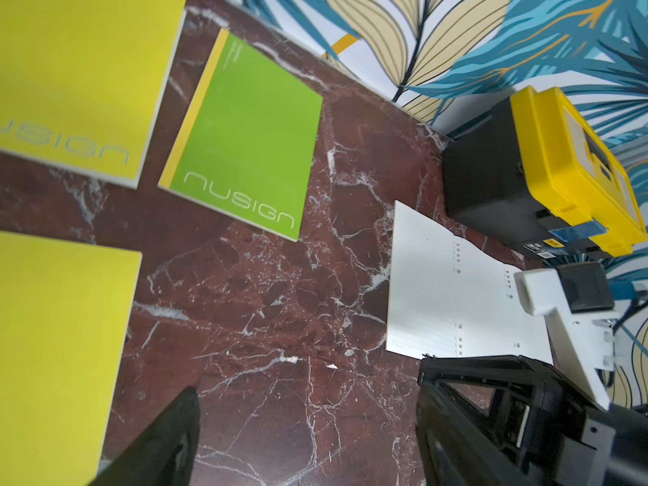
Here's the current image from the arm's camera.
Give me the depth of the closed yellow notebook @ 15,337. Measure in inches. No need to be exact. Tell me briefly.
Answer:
The camera is separated from the closed yellow notebook @ 15,337 by 7 in.
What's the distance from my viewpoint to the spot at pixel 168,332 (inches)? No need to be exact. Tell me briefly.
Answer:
In camera coordinates, the spot at pixel 168,332 has a depth of 9 in.
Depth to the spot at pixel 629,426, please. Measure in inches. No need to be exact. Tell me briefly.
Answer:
From where the picture was taken, the spot at pixel 629,426 is about 7 in away.
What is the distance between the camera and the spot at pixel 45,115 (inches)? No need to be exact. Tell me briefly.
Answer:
The spot at pixel 45,115 is at a depth of 8 in.
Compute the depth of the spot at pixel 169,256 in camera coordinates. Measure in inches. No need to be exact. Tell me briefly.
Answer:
Seen from the camera, the spot at pixel 169,256 lies at a depth of 9 in.
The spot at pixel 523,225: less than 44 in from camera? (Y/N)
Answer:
Y
